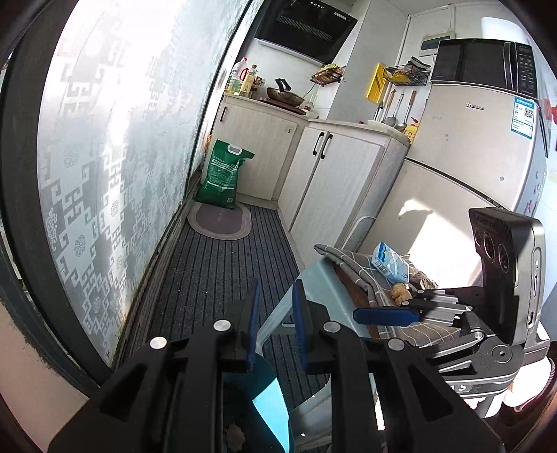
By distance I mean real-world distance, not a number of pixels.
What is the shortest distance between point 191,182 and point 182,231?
16.88 inches

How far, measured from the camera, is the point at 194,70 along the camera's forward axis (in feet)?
1.468

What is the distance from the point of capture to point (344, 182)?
77.6 cm

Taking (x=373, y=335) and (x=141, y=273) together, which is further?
(x=141, y=273)

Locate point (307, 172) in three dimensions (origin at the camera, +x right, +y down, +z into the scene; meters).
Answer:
(0.169, -0.320, 1.139)

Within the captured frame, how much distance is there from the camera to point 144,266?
52.0 cm

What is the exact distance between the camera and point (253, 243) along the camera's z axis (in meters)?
1.134

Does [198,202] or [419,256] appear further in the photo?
[198,202]

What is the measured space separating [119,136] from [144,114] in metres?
0.085

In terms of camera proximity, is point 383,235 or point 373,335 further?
point 383,235

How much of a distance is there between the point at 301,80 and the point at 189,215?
1469mm

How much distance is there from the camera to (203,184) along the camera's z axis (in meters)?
1.331

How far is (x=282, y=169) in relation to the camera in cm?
147.0

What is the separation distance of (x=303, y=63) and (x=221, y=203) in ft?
4.663

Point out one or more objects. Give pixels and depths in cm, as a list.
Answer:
- cabinets (331, 181): 87.6 cm
- pale green stool (313, 289): 32.8 cm
- striped floor mat (216, 278): 81.1 cm
- green sack (222, 174): 130.1 cm

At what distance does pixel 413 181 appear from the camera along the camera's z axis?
525 millimetres

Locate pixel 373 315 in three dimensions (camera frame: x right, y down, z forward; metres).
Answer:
(0.085, 0.074, 0.163)

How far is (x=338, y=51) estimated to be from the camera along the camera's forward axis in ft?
4.254
